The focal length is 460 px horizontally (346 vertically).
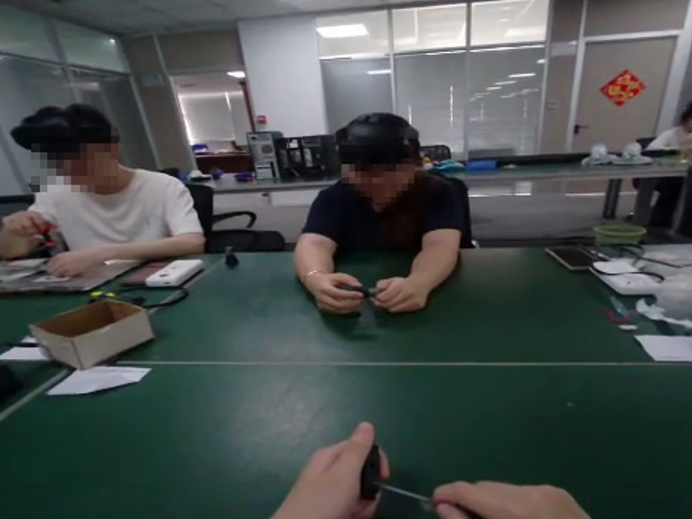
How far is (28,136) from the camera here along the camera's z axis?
48.57 inches

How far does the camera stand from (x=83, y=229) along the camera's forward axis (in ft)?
4.855

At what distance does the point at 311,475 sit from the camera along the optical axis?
33.4 cm

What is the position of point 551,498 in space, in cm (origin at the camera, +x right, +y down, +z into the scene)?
(14.1, 21.8, 29.7)

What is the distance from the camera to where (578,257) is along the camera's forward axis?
0.995 metres

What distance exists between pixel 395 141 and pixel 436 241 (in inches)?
11.53

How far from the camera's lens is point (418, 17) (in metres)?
5.211

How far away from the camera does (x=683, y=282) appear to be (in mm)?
827

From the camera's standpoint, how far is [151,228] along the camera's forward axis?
1.416m

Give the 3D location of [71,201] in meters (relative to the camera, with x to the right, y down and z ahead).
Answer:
(-0.832, -0.230, 1.462)

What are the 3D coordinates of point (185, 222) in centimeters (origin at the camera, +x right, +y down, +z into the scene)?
(-45.7, -14.0, 135.6)

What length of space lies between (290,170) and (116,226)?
6.606 ft

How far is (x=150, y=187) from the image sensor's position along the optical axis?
1393 mm

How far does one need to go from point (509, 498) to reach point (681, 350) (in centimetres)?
45.6

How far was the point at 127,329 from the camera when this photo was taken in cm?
69.0
